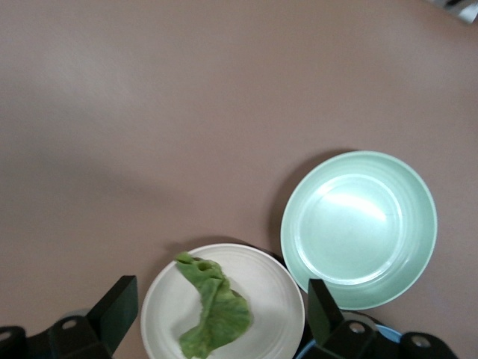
The along-axis distance from the fingertips to the lettuce works out to 176 millimeters.
